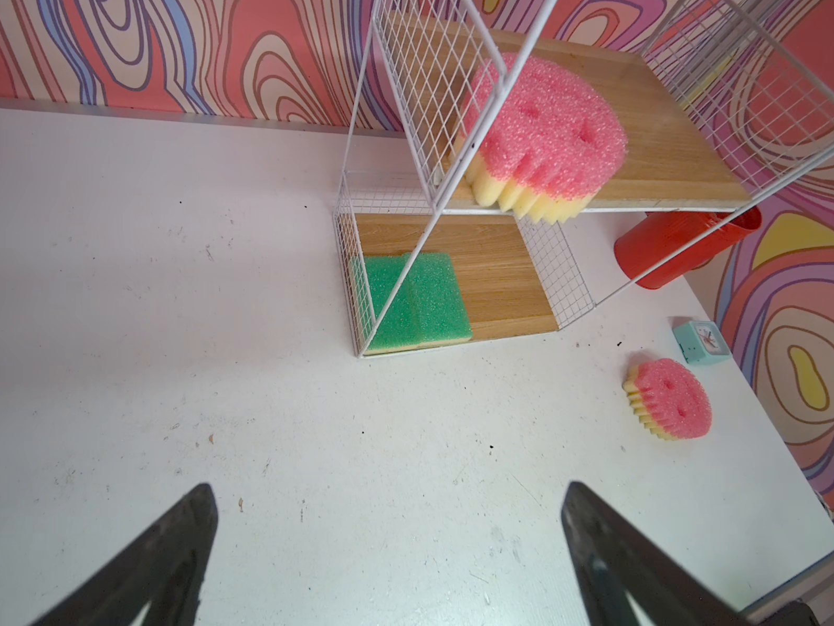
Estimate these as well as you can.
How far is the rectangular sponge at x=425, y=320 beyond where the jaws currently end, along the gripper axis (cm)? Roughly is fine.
Approx. 30 centimeters

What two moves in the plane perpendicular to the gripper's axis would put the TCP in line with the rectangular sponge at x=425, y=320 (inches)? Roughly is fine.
Right: 2 inches; down: 5 inches

